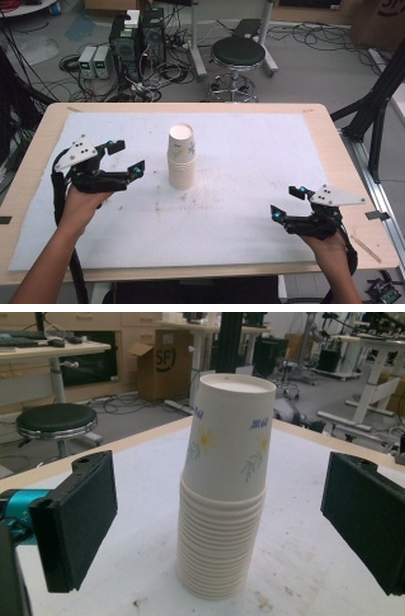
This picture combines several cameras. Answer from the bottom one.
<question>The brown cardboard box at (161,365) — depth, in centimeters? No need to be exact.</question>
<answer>roughly 251 cm</answer>
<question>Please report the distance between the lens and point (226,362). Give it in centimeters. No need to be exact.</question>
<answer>roughly 142 cm</answer>
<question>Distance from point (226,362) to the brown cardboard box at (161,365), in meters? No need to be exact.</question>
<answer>roughly 1.25 m</answer>
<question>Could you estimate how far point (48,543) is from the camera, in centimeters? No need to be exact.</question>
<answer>roughly 7 cm</answer>
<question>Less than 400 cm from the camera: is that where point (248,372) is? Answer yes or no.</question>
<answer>yes</answer>
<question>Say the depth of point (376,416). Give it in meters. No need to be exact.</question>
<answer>roughly 2.88 m</answer>
